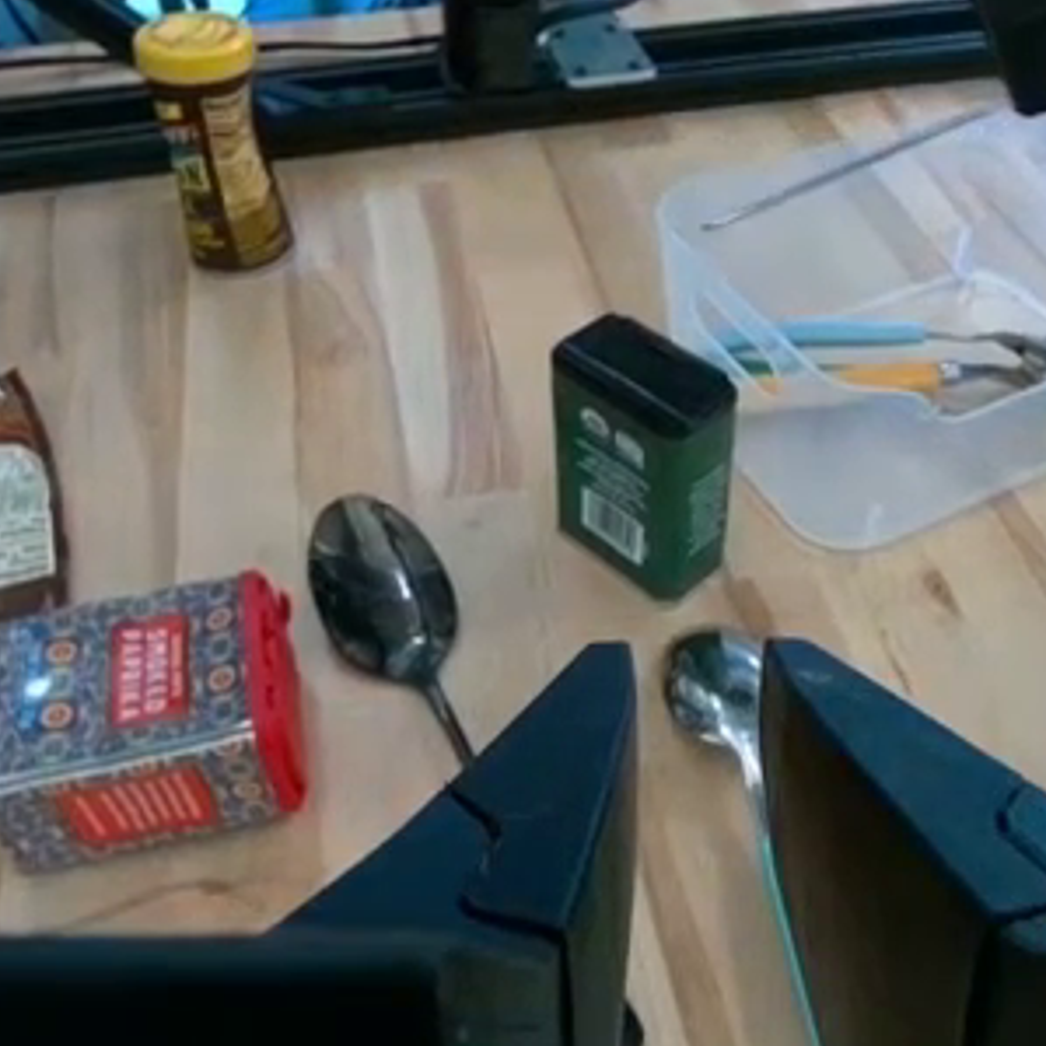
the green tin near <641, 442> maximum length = 8.8 cm.
